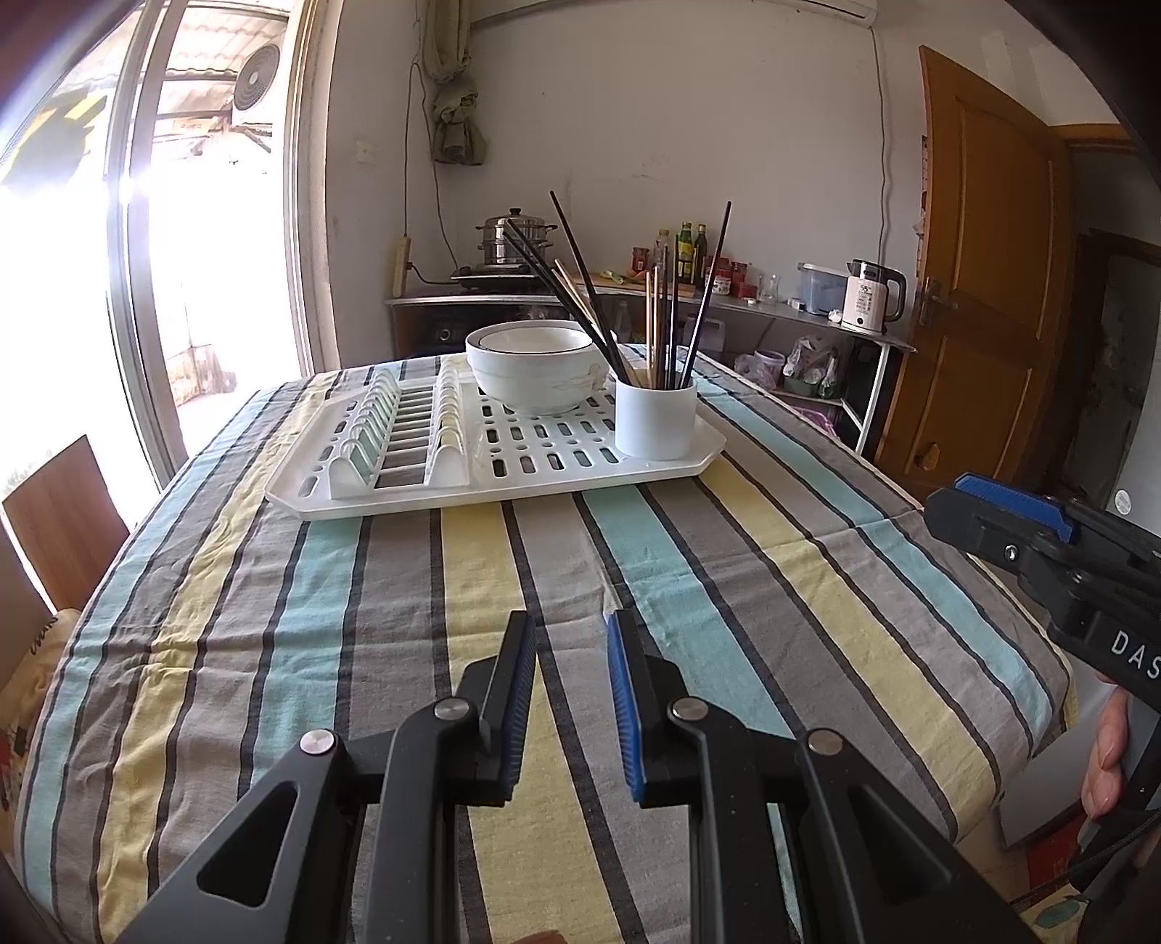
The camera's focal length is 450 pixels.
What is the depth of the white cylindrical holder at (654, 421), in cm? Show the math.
Real size: about 6.5 cm
Edges: (615, 420), (694, 422)
Size in pixels = sqrt((694 - 615)^2 + (422 - 420)^2) = 79 px
Distance from the camera = focal length * real size / size in pixels = 450 * 6.5 / 79 = 37.0 cm
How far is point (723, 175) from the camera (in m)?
1.299
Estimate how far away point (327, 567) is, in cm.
25.4
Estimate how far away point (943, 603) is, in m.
0.235
